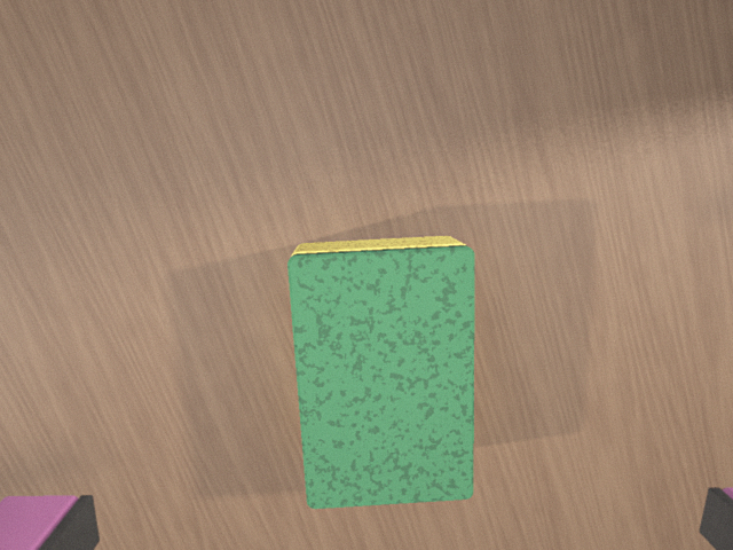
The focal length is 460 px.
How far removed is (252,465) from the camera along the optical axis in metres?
0.191

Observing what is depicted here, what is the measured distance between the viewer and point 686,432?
198mm

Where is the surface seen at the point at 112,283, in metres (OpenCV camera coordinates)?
(-0.096, 0.003, 0.173)

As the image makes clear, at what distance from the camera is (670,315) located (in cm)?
18.6

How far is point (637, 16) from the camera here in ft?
0.533

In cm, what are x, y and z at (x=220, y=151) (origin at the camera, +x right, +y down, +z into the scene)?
(-5.3, -4.4, 16.5)

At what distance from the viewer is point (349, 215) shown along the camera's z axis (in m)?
0.172

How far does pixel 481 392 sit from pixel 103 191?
16.5 cm

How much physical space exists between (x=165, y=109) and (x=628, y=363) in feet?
0.667

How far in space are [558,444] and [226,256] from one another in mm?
157

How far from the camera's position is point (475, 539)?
204 mm

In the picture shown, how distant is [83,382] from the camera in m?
0.180

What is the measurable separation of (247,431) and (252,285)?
6.2cm

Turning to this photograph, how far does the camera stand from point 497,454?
19.6 cm
